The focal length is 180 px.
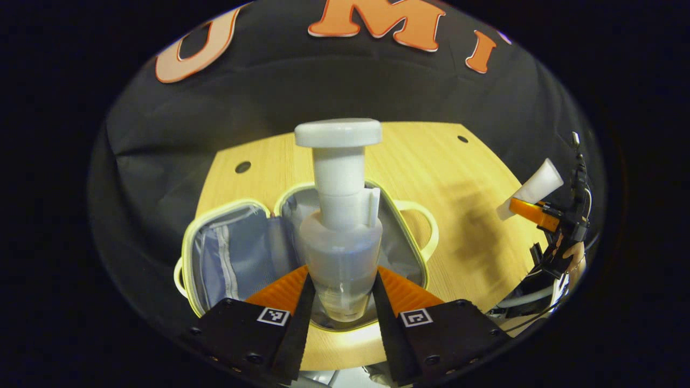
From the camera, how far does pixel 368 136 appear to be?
0.216 ft

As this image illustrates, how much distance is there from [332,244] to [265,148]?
0.569m

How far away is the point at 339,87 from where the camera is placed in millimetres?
399

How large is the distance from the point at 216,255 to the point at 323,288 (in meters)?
0.319

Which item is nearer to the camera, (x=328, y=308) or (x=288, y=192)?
(x=328, y=308)

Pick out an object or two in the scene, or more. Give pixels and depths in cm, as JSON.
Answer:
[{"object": "pump bottle", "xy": [338, 215], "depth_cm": 8.3}]

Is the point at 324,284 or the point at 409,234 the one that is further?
the point at 409,234

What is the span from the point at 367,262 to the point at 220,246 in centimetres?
35.2

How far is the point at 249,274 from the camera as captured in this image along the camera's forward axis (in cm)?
26.2

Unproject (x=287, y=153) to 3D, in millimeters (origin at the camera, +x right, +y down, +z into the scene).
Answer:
(-185, -161, 517)

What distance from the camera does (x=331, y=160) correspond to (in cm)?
6.9

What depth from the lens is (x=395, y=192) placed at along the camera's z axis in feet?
1.422

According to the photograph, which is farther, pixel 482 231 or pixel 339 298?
pixel 482 231

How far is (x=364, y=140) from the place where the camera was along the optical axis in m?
0.065

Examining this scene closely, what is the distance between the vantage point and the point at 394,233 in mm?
284

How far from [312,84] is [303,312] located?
20.64 inches

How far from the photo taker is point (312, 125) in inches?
2.51

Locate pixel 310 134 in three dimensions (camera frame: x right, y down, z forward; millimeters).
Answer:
(-14, -29, 64)
